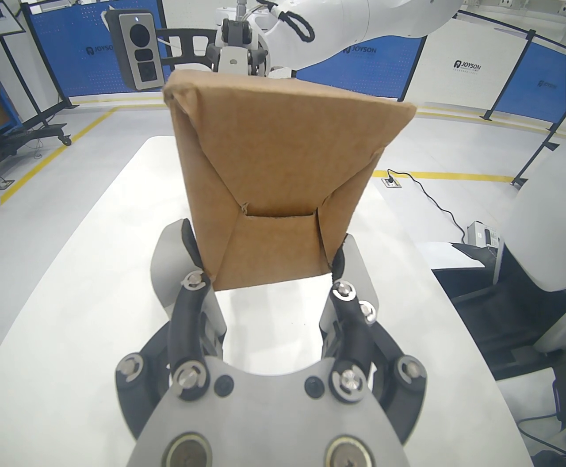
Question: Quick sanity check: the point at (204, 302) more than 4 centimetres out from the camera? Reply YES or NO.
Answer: YES.

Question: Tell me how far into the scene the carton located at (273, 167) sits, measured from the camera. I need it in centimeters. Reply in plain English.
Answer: About 7.9 centimetres.

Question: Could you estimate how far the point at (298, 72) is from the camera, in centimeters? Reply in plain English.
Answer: 252.3 centimetres, roughly.

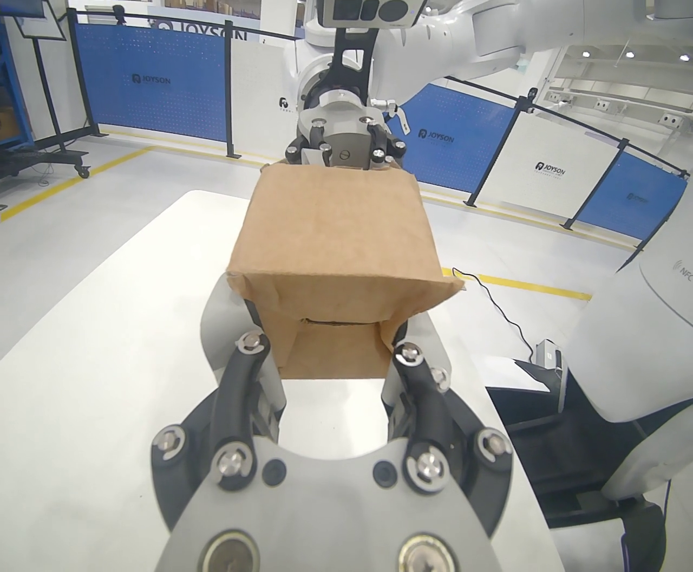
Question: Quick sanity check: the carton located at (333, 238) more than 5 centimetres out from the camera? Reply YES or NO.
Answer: YES.

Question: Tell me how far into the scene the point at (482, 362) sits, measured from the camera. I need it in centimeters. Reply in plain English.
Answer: About 74.9 centimetres.

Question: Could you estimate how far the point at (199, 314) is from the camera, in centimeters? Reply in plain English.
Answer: 36.3 centimetres, roughly.

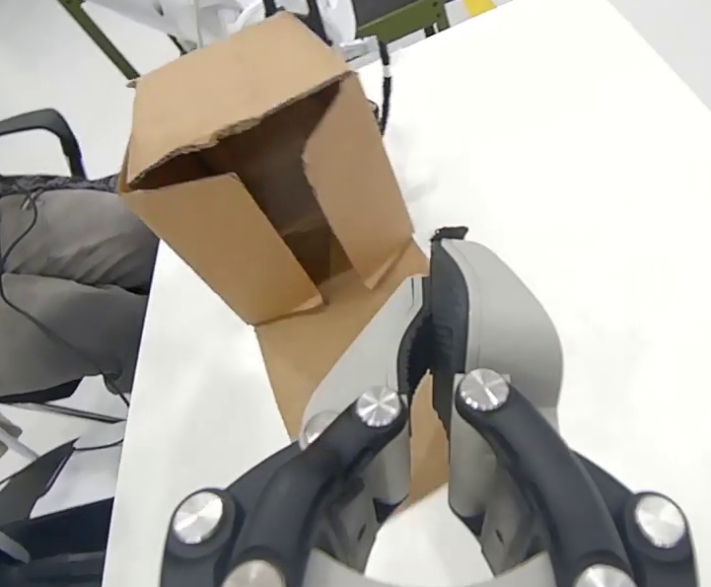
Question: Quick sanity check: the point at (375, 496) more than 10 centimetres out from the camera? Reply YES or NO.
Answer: NO.

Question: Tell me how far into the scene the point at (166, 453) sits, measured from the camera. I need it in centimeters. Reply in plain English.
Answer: About 45.4 centimetres.

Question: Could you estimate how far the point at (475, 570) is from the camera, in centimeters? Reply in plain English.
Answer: 28.4 centimetres, roughly.

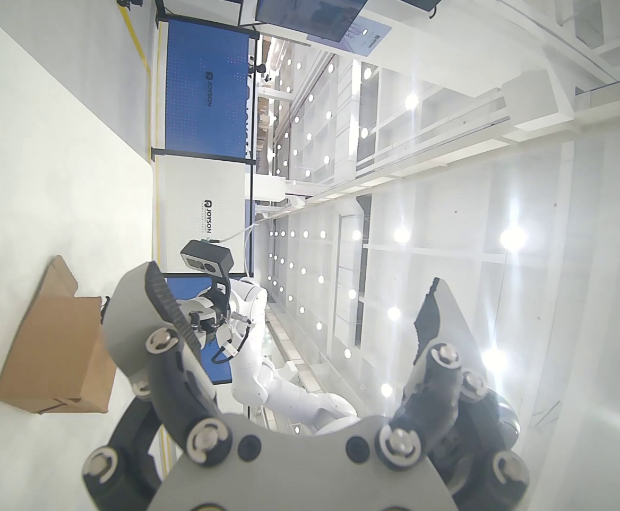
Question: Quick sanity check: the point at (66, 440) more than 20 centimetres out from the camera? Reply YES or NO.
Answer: YES.

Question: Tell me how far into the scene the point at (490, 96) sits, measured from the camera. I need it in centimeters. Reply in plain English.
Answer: About 395.9 centimetres.

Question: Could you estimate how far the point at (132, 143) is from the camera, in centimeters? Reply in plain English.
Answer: 227.2 centimetres, roughly.

